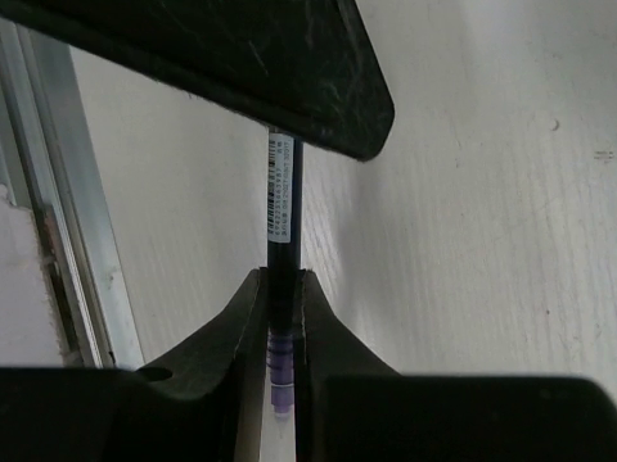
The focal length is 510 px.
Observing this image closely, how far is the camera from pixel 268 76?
0.302ft

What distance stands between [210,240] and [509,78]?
0.14 meters

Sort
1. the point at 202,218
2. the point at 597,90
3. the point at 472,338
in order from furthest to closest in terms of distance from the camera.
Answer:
the point at 202,218, the point at 472,338, the point at 597,90

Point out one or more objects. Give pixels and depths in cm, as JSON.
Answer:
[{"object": "thin dark pen", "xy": [282, 199], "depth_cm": 13.6}]

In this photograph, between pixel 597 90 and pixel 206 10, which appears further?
pixel 597 90

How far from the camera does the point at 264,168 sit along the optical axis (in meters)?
0.21

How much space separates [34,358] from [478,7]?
256 mm

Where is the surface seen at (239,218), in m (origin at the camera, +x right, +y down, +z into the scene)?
(-0.029, -0.005, 0.213)

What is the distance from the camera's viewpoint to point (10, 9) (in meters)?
0.07

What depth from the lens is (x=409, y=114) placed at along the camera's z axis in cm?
19.1

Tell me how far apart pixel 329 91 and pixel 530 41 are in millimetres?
118

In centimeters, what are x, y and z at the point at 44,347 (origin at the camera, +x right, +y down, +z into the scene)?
(-13.0, 5.7, 24.5)

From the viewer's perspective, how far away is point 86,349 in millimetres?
249

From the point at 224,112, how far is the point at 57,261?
11.6 centimetres

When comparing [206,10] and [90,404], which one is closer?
[90,404]

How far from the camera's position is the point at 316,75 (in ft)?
0.31

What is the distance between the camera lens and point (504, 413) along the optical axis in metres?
0.03

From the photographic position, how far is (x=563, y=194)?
181 mm
